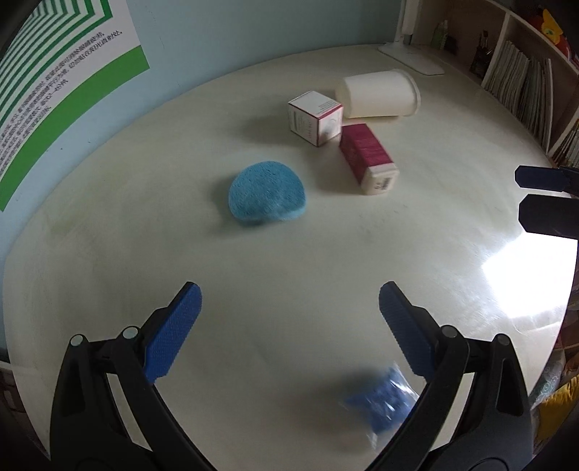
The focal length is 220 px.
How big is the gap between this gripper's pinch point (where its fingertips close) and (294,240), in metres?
0.06

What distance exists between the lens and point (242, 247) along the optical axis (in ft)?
0.61

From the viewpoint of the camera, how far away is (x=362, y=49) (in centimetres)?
37.7

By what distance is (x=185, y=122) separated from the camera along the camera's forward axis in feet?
0.89

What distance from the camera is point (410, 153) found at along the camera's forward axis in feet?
0.73

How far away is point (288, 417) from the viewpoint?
122 mm

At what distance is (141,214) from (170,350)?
187 mm

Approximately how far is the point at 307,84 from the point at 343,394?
0.38 meters

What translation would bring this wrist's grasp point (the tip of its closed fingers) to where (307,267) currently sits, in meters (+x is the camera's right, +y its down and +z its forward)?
(0.013, -0.002, 0.044)

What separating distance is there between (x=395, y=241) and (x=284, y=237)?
3.81 inches

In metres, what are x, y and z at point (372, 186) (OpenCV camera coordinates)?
(0.073, -0.035, 0.189)

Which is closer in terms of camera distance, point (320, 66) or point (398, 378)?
point (398, 378)

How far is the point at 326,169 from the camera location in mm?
216

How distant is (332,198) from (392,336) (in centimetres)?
13.1

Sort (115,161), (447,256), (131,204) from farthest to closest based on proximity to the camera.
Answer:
1. (115,161)
2. (131,204)
3. (447,256)

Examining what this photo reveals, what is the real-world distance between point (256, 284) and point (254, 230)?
0.154 feet

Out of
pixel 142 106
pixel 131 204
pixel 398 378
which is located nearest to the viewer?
pixel 398 378

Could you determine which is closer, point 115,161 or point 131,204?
point 131,204

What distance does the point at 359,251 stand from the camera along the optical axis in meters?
0.18

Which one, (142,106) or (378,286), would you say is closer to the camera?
(378,286)

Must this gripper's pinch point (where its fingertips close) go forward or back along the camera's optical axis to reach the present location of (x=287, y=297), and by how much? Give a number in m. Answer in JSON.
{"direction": "forward", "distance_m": 0.034}

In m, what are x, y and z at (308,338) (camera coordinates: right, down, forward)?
(0.013, 0.083, 0.150)

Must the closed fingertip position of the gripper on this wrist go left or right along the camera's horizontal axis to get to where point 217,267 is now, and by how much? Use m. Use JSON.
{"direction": "left", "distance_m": 0.060}

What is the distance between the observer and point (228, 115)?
0.27 m

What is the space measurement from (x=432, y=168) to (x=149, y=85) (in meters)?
0.45

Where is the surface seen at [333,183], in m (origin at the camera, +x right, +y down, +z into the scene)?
(0.041, -0.041, 0.208)

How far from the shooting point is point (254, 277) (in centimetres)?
17.3
